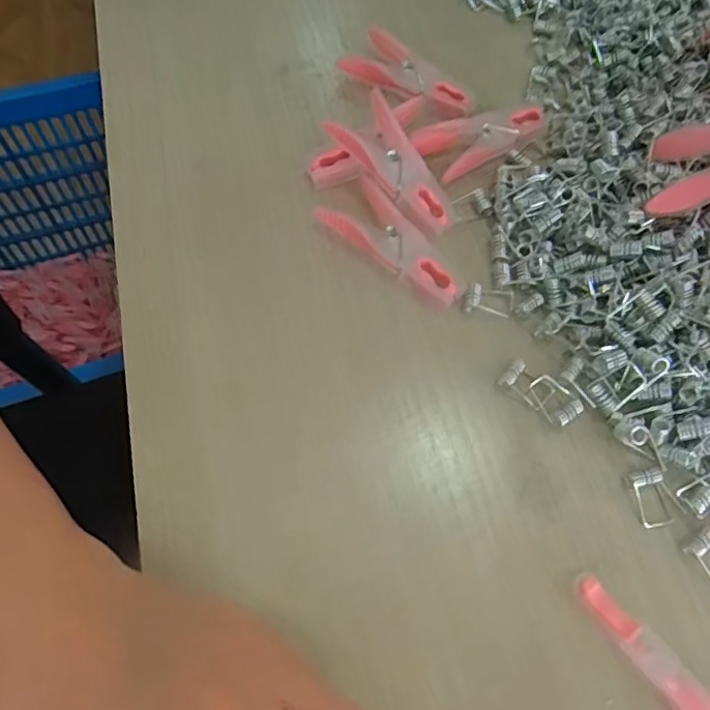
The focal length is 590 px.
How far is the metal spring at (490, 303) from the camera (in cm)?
27.7
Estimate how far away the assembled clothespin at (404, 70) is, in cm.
33.3
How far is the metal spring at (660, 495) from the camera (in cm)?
24.0
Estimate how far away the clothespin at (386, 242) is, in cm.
28.6
